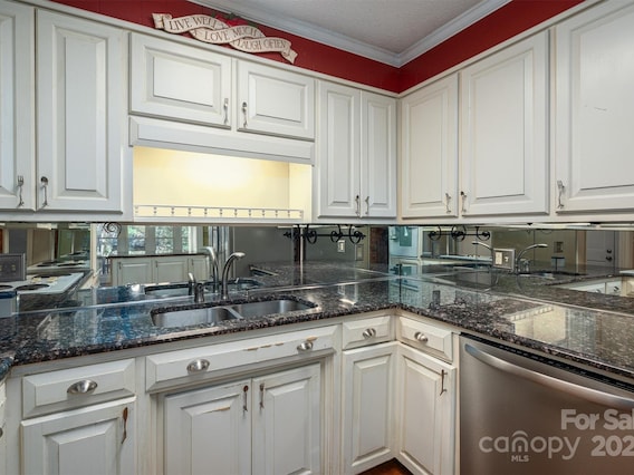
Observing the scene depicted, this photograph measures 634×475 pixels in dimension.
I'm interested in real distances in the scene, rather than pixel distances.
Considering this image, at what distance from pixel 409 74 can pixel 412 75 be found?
0.13ft

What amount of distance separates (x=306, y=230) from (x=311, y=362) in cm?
95

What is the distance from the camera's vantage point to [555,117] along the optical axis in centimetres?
153

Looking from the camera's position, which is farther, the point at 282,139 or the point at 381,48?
the point at 381,48

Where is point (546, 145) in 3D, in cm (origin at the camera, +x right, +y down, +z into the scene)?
(105, -42, 156)

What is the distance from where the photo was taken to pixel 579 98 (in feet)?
4.74

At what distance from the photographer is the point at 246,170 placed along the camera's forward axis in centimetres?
211

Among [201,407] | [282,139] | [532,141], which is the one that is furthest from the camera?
[282,139]

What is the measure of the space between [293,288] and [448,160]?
1193 mm

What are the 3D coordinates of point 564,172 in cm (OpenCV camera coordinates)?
(109, -29, 149)

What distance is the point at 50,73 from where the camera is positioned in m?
1.42

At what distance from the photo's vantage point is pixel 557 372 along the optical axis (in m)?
1.08

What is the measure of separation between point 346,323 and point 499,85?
4.73ft

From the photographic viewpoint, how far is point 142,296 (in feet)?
5.77

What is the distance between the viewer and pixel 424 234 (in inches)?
97.5

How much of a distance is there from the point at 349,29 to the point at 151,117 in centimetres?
130

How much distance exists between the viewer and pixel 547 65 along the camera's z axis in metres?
1.55

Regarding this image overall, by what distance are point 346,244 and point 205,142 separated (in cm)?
121

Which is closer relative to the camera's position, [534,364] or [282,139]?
[534,364]

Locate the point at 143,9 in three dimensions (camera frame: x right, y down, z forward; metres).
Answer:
(-0.81, -1.07, 1.60)

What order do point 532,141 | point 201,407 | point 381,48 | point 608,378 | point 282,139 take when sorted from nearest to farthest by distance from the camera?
point 608,378 → point 201,407 → point 532,141 → point 282,139 → point 381,48

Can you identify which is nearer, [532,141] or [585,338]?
[585,338]

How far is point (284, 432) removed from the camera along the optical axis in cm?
149
